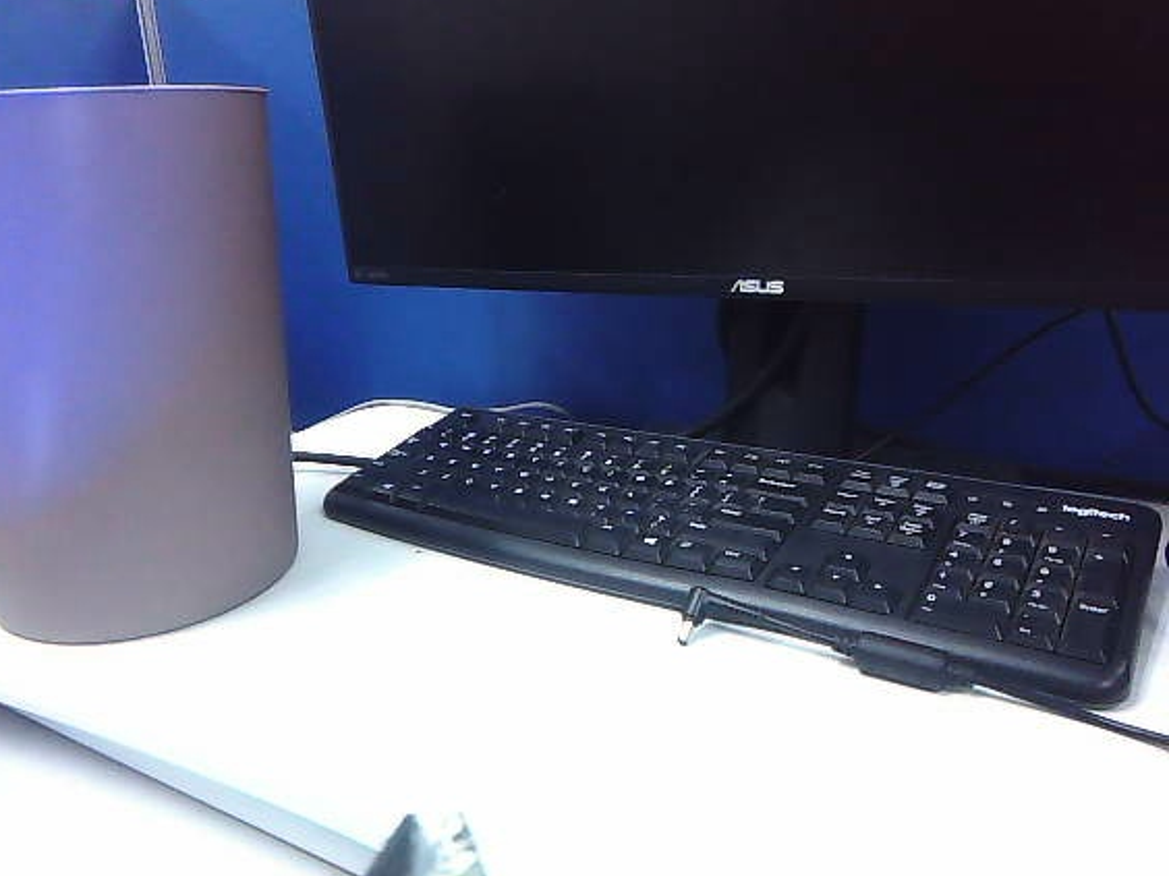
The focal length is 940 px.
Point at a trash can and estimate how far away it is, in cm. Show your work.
Pixel: (112, 359)
Edge pixels: (51, 89), (92, 643)
Apparent span = sqrt((92 - 51)^2 + (643 - 89)^2) = 556 px
Physical span: about 25.5 cm
Depth = focal length * physical span / apparent span = 940 * 25.5 / 556 = 43.1 cm
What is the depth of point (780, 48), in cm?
46.8
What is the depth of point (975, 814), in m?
0.322
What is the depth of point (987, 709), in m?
0.374
